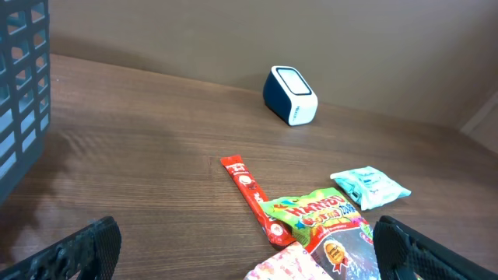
If someone at the camera is told to take the leftmost of the two, which do they pick, the teal packet near <367, 185> or the white-and-blue barcode scanner? Answer: The white-and-blue barcode scanner.
The teal packet near <367, 185> lands on which side, left or right, if the image is flipped top-to-bottom? Answer: Right.
If a gradient fades the image to black at its top edge, which of the white-and-blue barcode scanner or the teal packet near <367, 185> would be dimmed more? Answer: The white-and-blue barcode scanner.
